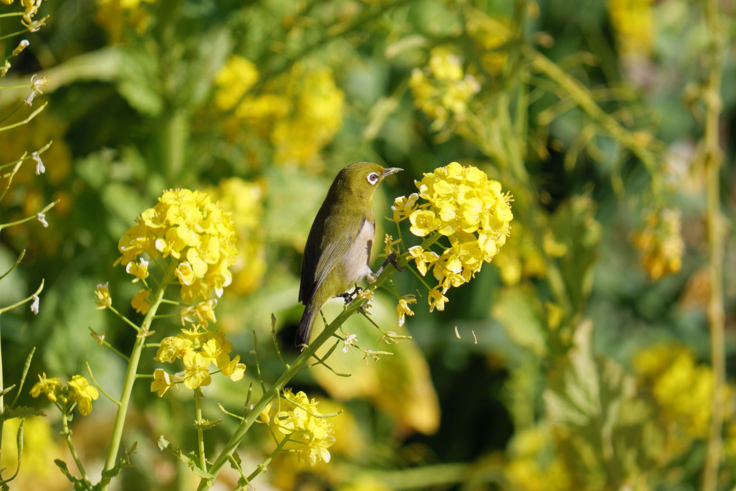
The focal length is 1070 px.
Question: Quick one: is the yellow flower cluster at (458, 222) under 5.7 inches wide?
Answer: Yes

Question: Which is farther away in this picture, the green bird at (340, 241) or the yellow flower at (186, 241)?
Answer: Checking the green bird at (340, 241) against the yellow flower at (186, 241), the farther from the camera turns out to be the green bird.

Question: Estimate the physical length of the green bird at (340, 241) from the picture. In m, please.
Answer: The object referred to as the green bird at (340, 241) is roughly 0.12 meters long.

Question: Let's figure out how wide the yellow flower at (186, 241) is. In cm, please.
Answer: The yellow flower at (186, 241) is roughly 6 centimeters across.

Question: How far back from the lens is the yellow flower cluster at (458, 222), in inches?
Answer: From the lens, the yellow flower cluster at (458, 222) is about 20 inches away.

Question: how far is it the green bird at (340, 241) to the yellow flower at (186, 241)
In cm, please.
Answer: Measured point to point, the green bird at (340, 241) and the yellow flower at (186, 241) are 13 centimeters apart.

